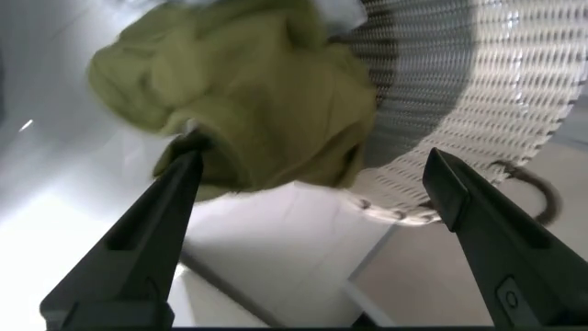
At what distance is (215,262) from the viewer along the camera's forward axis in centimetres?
74.6

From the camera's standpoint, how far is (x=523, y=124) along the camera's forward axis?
0.421 metres

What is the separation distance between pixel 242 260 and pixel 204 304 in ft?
0.799

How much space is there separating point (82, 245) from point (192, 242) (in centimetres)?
21.6

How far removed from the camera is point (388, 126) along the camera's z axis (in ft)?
1.803

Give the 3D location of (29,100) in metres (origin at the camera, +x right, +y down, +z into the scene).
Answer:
(-0.423, -0.106, 0.471)

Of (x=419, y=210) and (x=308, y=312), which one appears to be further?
(x=308, y=312)

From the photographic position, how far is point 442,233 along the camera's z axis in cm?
94.6

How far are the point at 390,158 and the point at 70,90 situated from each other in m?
0.539

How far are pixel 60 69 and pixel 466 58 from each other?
692 mm

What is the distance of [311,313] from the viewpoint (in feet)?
3.283

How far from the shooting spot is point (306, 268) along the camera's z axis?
916 mm

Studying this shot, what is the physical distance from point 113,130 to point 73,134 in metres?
0.062

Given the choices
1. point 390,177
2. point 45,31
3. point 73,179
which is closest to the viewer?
point 390,177

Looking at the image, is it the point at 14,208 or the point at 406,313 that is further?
the point at 406,313

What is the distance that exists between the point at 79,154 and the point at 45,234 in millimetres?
163

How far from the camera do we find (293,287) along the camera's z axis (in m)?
0.916

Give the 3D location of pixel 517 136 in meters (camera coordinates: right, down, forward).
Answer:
(0.315, -0.041, 0.407)

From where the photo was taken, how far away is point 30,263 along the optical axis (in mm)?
540

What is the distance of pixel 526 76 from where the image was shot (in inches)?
18.06

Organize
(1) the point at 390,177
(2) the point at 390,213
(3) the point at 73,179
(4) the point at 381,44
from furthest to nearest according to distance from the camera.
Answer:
(4) the point at 381,44 > (3) the point at 73,179 > (1) the point at 390,177 > (2) the point at 390,213

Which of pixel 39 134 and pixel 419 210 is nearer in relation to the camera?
pixel 419 210

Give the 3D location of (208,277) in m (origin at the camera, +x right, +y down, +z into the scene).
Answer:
(-0.211, 0.280, 0.744)
